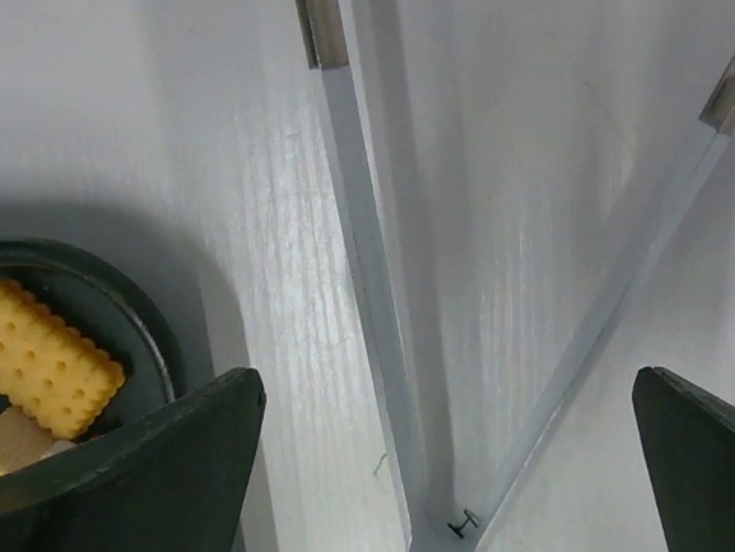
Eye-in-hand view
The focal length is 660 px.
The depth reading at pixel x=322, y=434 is 0.203 meters.
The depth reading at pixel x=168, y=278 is 0.198 meters.
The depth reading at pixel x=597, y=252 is 0.164 meters.
